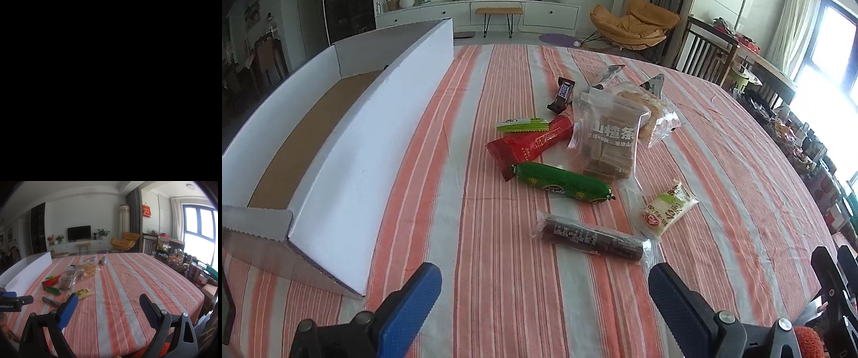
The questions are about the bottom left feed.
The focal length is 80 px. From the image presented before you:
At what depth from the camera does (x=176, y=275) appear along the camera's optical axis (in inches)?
15.52

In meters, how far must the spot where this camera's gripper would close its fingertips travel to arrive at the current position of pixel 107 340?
0.12

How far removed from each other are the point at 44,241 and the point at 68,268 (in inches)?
129.58

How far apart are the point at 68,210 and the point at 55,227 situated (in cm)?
79.2

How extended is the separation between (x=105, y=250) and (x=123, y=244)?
2.375ft

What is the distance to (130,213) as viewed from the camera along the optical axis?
92.08 inches

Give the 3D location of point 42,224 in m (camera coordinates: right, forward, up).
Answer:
(-2.512, 2.132, 1.821)

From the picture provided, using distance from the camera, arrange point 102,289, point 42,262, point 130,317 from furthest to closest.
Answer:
point 42,262, point 102,289, point 130,317

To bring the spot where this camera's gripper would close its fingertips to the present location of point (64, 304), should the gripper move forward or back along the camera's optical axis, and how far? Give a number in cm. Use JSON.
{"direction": "back", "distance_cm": 4.8}

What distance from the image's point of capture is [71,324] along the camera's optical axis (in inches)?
6.87

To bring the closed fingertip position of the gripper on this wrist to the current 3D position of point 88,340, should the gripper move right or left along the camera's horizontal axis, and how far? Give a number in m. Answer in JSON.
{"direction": "left", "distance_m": 0.046}

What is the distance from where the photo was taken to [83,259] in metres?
0.63

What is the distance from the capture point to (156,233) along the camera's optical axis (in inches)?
78.80

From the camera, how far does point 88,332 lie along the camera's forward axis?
16.1cm

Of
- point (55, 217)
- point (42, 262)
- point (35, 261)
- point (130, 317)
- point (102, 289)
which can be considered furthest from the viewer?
point (55, 217)

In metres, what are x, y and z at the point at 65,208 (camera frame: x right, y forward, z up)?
(-1.570, 2.198, 2.340)

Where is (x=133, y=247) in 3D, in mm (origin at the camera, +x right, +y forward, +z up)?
(875, 2647, 785)

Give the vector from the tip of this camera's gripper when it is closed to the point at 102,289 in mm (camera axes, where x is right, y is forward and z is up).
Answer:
(-20, 185, -33)

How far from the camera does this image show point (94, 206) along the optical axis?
2.37 m

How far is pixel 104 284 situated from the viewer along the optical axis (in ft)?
1.13

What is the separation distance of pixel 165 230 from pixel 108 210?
7.303 feet

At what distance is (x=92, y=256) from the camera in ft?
2.29

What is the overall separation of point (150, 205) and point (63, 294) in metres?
3.14

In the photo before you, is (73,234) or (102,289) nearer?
(102,289)

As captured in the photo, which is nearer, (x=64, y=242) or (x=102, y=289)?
(x=102, y=289)

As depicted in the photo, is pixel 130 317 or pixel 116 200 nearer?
pixel 130 317

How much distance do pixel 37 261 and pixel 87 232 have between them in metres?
2.74
